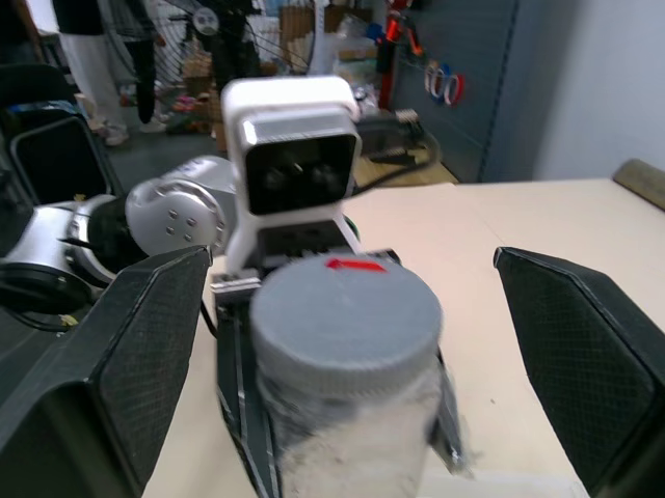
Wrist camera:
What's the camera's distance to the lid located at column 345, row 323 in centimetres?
8.9
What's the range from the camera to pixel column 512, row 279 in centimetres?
9.4
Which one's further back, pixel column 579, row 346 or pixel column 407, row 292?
pixel column 407, row 292
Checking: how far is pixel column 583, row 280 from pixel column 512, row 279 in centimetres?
2.2
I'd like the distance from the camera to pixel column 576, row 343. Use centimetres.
7.1
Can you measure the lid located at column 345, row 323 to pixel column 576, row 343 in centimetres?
4.4
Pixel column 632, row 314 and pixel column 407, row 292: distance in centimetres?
4.5
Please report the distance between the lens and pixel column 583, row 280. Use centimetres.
7.2
